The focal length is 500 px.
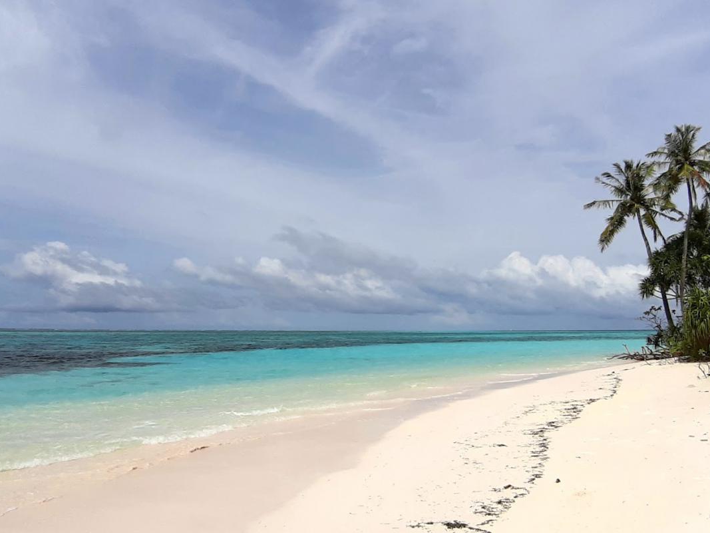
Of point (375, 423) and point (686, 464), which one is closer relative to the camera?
point (686, 464)

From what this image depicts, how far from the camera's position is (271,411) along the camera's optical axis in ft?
39.4

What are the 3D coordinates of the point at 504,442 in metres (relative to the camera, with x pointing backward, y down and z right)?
(-7.87, 2.78, 2.35)

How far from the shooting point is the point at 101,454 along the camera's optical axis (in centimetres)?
798

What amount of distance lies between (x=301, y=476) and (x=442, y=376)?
14.3 m

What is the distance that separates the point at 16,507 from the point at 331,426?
5.57 meters

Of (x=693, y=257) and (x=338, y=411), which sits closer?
(x=338, y=411)

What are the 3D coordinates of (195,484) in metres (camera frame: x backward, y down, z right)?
(-6.48, 2.84, -2.08)

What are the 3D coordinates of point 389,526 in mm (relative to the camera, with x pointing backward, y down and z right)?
(-4695, 2447, 326)

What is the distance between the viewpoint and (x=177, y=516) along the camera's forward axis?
17.5 feet

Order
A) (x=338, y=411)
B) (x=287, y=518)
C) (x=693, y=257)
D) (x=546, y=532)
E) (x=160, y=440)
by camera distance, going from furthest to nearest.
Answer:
(x=693, y=257), (x=338, y=411), (x=160, y=440), (x=287, y=518), (x=546, y=532)

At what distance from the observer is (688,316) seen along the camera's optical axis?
18808 mm

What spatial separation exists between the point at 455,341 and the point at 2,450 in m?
67.8

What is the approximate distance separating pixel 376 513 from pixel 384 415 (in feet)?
20.9

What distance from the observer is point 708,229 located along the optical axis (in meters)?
24.8

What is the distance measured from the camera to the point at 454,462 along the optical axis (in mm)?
6874

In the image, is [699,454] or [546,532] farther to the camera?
[699,454]

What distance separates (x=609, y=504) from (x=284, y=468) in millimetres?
4291

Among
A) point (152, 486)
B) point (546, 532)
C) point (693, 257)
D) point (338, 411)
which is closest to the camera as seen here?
point (546, 532)

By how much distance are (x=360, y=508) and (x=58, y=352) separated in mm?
36376

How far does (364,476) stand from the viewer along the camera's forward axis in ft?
21.6

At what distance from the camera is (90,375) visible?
20102 mm

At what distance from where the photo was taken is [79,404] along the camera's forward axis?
41.7 feet
